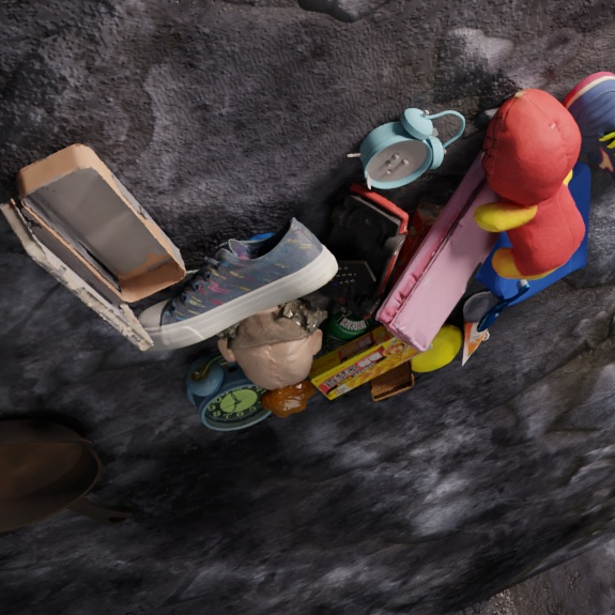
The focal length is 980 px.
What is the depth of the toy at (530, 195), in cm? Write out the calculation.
Opposite edges: (523, 89), (532, 278)
Actual size ≈ 20.5 cm
Apparent size = √((532 − 523)² + (278 − 89)²) = 189 px
Distance from the camera = focal length × actual size / apparent size = 980 × 20.5 / 189 = 106.3 cm
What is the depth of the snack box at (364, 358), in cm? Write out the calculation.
Opposite edges: (313, 386), (403, 341)
Actual size ≈ 12.6 cm
Apparent size = √((403 − 313)² + (386 − 341)²) = 101 px
Distance from the camera = focal length × actual size / apparent size = 980 × 12.6 / 101 = 122.3 cm
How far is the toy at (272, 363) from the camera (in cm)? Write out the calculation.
Opposite edges: (285, 302), (285, 417)
Actual size ≈ 13.4 cm
Apparent size = 417 − 302 = 115 px
Distance from the camera = focal length × actual size / apparent size = 980 × 13.4 / 115 = 114.2 cm
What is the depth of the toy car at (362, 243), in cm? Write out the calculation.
Opposite edges: (380, 194), (338, 307)
Actual size ≈ 13.5 cm
Apparent size = √((380 − 338)² + (307 − 194)²) = 121 px
Distance from the camera = focal length × actual size / apparent size = 980 × 13.5 / 121 = 109.3 cm
